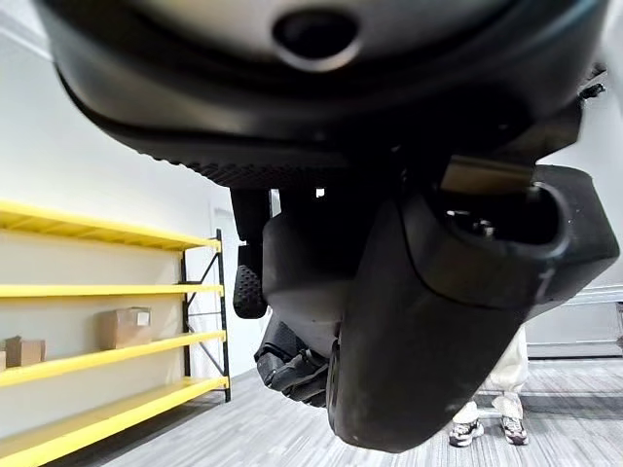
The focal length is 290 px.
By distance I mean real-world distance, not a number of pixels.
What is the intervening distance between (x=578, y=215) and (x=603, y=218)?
12 millimetres

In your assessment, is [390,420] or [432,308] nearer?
[432,308]

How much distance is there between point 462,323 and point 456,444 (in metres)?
1.38

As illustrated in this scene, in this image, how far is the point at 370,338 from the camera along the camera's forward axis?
0.08 m

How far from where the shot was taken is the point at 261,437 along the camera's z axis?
1.33 metres

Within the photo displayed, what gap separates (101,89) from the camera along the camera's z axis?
0.177 feet

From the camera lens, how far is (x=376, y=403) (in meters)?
0.09

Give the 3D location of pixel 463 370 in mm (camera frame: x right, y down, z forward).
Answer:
(36, 32, 76)

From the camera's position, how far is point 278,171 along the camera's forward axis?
76 millimetres

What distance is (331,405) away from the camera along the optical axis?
111mm

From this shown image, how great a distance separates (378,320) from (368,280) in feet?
0.04

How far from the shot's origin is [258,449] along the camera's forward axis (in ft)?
4.05

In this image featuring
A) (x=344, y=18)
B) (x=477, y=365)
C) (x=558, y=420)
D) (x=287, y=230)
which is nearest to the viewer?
(x=344, y=18)

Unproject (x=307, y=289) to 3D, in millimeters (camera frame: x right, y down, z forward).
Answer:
(-5, 14, 96)

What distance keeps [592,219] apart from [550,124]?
0.03m

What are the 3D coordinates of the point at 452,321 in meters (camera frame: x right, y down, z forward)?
(0.029, 0.017, 0.067)

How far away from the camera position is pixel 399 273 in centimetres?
6.7

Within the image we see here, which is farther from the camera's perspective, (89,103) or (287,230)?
(287,230)

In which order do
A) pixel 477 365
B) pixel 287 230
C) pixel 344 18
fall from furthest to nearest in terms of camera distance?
1. pixel 287 230
2. pixel 477 365
3. pixel 344 18

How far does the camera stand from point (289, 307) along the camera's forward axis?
0.334 ft
